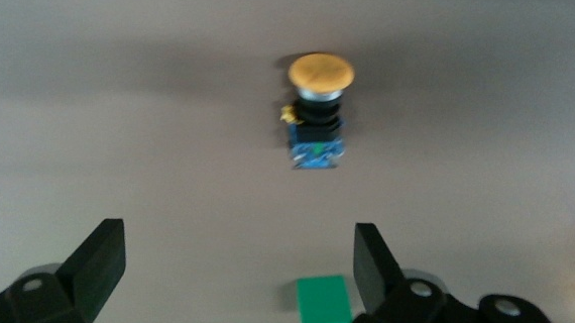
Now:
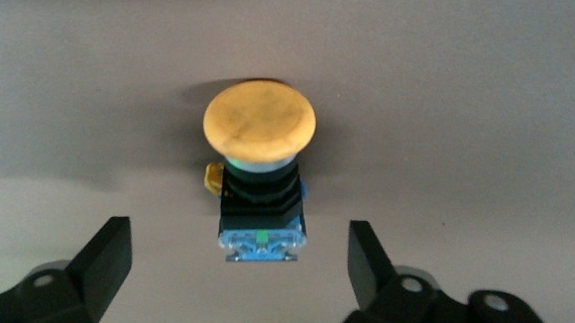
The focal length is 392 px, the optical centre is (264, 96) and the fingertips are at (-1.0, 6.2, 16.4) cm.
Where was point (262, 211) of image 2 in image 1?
[319, 130]
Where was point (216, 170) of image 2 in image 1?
[289, 109]
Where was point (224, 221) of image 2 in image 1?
[295, 138]
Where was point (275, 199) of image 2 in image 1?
[327, 121]
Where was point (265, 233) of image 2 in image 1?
[320, 146]
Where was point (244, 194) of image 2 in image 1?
[309, 117]
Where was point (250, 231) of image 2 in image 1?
[311, 144]
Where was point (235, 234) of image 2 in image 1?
[302, 147]
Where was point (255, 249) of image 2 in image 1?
[312, 159]
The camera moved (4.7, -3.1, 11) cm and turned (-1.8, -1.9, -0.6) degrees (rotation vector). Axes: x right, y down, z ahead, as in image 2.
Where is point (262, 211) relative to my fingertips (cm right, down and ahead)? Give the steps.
Match in image 1: (319, 130)
Lens distortion: small
With the camera's turn undone = (319, 130) rotated by (1.8, 1.9, 0.6) degrees = (332, 118)
Disparity in y = 118 − 211 = -93 px
Pixels from centre = 118 − 96 = 22 px
Depth = (focal length × move down − pixels from centre × move ahead) ÷ disparity = (392 × (-3.1) − 22 × 11) ÷ (-93) = (-1215.2 − 242) ÷ (-93) = -1457.2 ÷ (-93) = 15.7 cm
Right of the camera = (x − centre x) × depth ÷ focal length = (262 − 264) × 15.7 ÷ 392 = -0.1 cm
Down from the camera = (y − centre y) × depth ÷ focal length = (211 − 96) × 15.7 ÷ 392 = 4.6 cm
Offset = (right, down, depth) − fingertips = (-0.1, 4.6, 15.7) − (-1.0, 6.2, 16.4) = (0.9, -1.6, -0.7) cm
Between the fingers? maybe
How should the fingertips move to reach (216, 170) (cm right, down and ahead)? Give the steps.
Match in image 1: (289, 109)
Lens distortion: small
With the camera's turn undone = (289, 109) rotated by (1.8, 1.9, 0.6) degrees = (302, 97)
Disparity in x = 302 − 216 = 86 px
Pixels from centre = 302 − 264 = 38 px
Depth = (focal length × move right − pixels from centre × move ahead) ÷ disparity = (392 × 4.7 − 38 × 11) ÷ 86 = (1842.4 − 418) ÷ 86 = 1424.4 ÷ 86 = 16.6 cm
Right of the camera = (x − centre x) × depth ÷ focal length = (216 − 264) × 16.6 ÷ 392 = -2.0 cm
Down from the camera = (y − centre y) × depth ÷ focal length = (170 − 96) × 16.6 ÷ 392 = 3.1 cm
Offset = (right, down, depth) − fingertips = (-2.0, 3.1, 16.6) − (-1.0, 6.2, 16.4) = (-1.0, -3.1, 0.2) cm
Between the fingers? no
